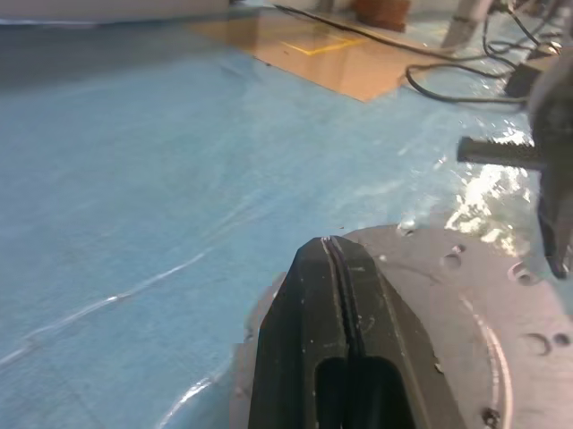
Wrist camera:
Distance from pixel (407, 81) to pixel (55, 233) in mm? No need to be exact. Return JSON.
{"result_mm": 452}
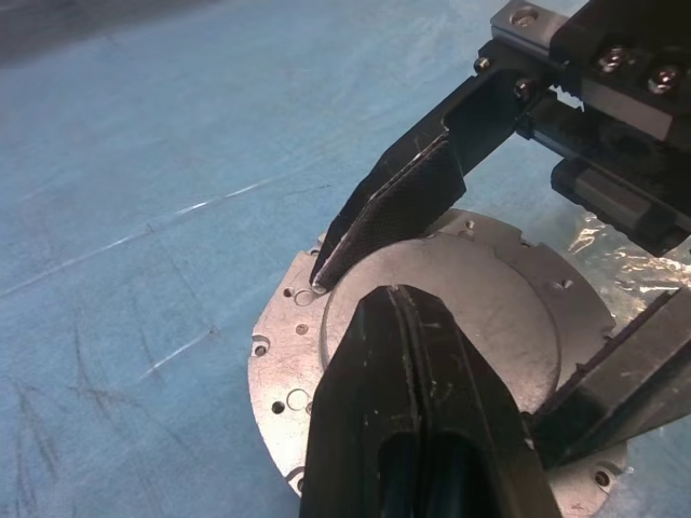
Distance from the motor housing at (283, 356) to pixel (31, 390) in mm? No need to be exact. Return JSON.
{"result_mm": 102}
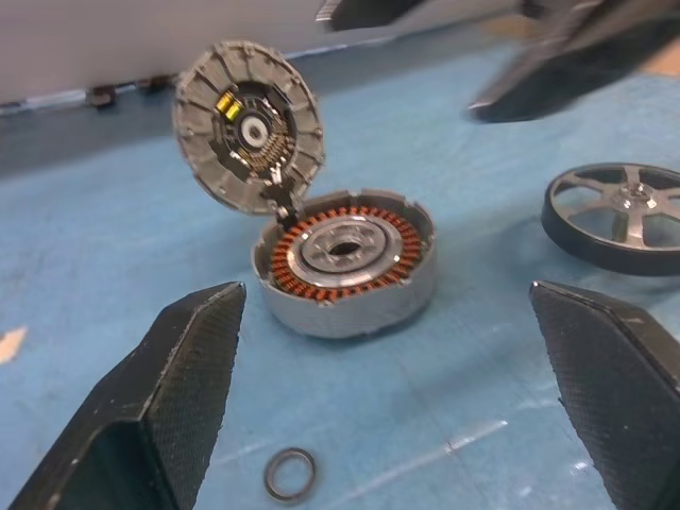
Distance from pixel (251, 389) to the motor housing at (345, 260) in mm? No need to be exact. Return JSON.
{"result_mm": 75}
